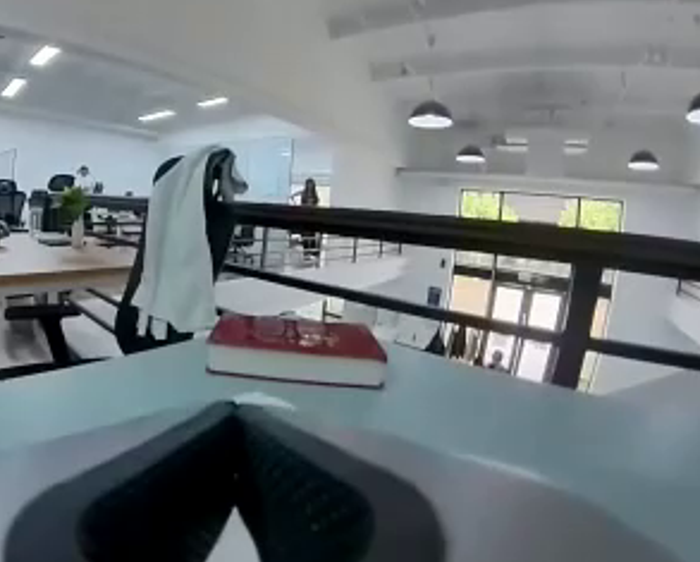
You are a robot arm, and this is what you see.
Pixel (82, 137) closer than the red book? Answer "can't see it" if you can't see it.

no

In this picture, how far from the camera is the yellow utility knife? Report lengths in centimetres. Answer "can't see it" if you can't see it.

can't see it

